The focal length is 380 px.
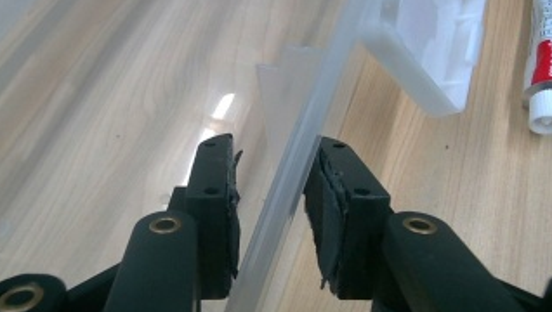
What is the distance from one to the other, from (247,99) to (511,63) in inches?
5.71

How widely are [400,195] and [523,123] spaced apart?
0.075 metres

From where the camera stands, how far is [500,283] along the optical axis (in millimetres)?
62

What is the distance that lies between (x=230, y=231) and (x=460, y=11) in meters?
0.127

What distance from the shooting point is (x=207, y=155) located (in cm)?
10.1

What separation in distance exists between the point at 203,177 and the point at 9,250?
0.501ft

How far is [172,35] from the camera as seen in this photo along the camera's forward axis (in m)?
0.245

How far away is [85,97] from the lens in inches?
8.77

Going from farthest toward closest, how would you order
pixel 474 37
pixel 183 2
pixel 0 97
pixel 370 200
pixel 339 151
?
pixel 183 2 → pixel 0 97 → pixel 474 37 → pixel 339 151 → pixel 370 200

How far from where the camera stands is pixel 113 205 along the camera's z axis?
186 millimetres

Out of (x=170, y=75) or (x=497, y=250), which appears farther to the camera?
(x=170, y=75)

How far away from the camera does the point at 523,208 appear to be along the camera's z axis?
17.6 cm

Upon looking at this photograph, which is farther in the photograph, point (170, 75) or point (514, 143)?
point (170, 75)

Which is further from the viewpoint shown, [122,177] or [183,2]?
[183,2]

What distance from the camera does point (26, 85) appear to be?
23.1 centimetres

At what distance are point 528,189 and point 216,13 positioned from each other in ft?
0.672

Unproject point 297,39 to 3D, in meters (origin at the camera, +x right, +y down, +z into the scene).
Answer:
(0.013, -0.072, 0.237)

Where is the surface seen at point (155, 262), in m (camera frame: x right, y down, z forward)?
(-0.021, 0.019, 0.064)

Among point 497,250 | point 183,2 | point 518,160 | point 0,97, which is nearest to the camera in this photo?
point 497,250

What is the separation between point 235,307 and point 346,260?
2.8cm

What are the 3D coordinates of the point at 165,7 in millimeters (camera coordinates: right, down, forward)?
(-77, -103, 260)

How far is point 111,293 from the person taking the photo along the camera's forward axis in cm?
5.6

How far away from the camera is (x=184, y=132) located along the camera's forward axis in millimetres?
207
